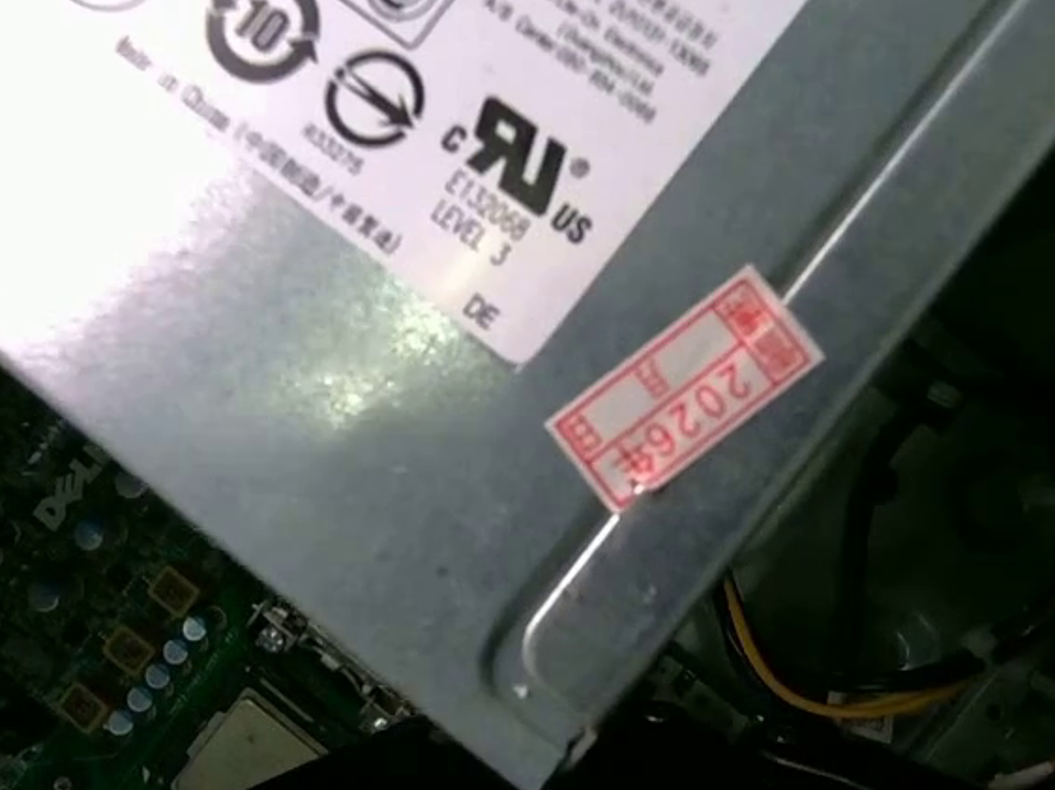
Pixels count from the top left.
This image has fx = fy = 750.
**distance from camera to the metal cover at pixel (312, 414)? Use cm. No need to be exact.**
around 4 cm

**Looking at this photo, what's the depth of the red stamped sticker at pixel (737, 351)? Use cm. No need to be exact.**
around 4 cm

